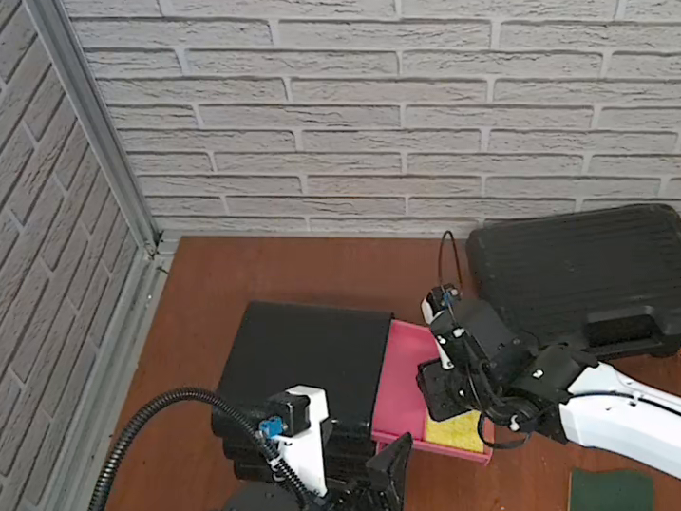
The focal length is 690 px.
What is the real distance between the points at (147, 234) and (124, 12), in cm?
40.5
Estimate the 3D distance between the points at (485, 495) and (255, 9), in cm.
74.1
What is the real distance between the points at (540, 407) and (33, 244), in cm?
73.5
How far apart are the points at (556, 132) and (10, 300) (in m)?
0.82
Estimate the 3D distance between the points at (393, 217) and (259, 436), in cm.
74.2
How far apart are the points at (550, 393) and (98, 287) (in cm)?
83.2
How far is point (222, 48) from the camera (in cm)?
99.8
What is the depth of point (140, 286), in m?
1.22
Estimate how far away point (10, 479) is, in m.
0.89
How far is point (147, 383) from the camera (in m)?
1.04
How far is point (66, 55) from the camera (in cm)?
96.7
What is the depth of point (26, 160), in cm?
90.9
